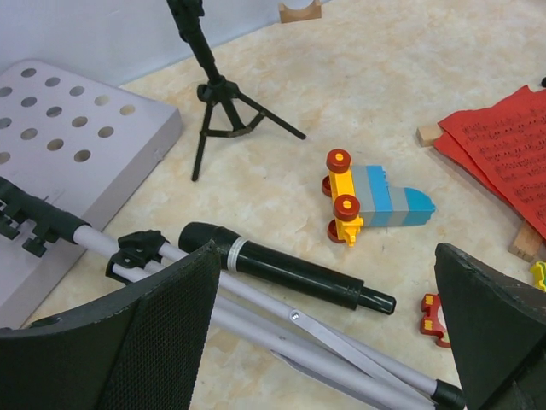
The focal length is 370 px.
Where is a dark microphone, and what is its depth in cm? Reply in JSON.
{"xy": [250, 258], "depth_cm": 37.8}
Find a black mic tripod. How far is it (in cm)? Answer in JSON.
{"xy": [219, 91], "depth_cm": 44.0}
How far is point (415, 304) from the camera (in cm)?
38.1
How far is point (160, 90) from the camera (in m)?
0.583
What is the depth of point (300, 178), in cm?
47.6
